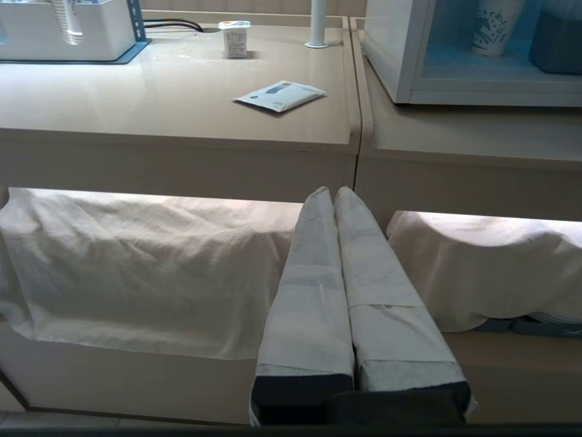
Q1. Which is closer to where the photo was taken from, pixel x=168, y=31 or the cup at x=236, y=38?
A1. cup at x=236, y=38

Q2. Which is closer to where the photo was taken from, pixel x=473, y=93 or pixel x=166, y=342?
A2. pixel x=473, y=93

Q3. Which is closer to where the photo was taken from, pixel x=168, y=170 or pixel x=176, y=272?
A3. pixel x=168, y=170

Q4. Which is closer to where the photo was taken from, pixel x=183, y=247 or pixel x=522, y=131?
A4. pixel x=522, y=131

Q5. Determine the distance from pixel x=166, y=342 to the cup at x=236, y=38. [mm] Just the number.
A5. 654

Q6. From pixel x=183, y=247, how far is pixel x=473, y=93? [mm] Just the number.
A6. 610

